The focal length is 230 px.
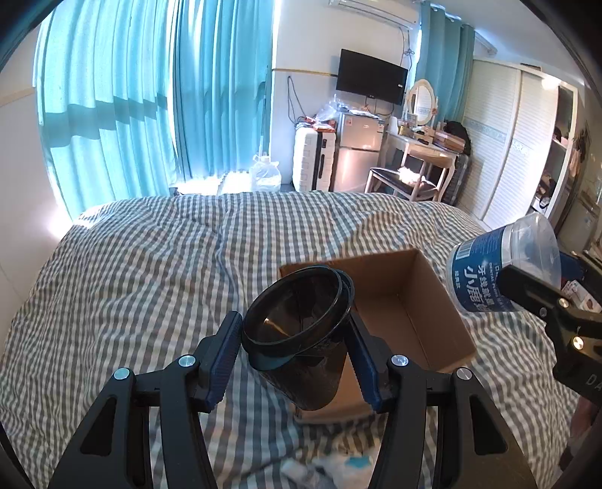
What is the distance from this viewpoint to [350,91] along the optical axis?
5.551ft

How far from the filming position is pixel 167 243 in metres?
0.430

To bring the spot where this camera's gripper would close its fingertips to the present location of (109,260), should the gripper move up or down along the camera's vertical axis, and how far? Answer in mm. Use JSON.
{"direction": "up", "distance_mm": 32}

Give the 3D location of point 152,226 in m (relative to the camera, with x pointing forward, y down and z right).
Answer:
(0.456, -0.073, -0.318)

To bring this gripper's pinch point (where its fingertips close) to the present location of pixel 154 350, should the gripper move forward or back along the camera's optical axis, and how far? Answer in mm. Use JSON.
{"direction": "forward", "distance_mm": 106}

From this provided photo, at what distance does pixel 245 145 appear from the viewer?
2.091 meters

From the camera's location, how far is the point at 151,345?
0.239 meters

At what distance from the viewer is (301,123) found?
1804mm

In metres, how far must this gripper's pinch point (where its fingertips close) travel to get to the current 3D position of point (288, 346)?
0.045

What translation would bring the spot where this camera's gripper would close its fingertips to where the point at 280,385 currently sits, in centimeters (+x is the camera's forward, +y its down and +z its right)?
(-3.5, 2.4, -0.5)

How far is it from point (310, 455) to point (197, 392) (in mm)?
239

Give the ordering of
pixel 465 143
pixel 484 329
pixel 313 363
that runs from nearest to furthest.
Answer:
pixel 313 363
pixel 484 329
pixel 465 143

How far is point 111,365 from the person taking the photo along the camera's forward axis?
20.7cm

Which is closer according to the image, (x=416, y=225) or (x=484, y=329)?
(x=484, y=329)

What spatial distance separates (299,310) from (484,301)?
12.8 cm

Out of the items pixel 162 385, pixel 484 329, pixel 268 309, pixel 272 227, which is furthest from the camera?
pixel 272 227

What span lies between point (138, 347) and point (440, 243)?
0.702 meters

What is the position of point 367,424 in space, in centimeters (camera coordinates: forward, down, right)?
(24.0, 22.3, 10.0)

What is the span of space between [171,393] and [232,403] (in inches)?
9.27

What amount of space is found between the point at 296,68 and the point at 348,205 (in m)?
1.851

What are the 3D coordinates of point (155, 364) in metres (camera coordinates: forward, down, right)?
(0.222, 0.128, -0.164)

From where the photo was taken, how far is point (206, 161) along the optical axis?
209.0 centimetres

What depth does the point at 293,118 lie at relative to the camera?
1.890m

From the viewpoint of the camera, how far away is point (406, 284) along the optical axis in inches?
14.31

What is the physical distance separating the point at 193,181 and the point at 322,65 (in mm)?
1709

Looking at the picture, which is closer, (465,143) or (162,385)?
(162,385)
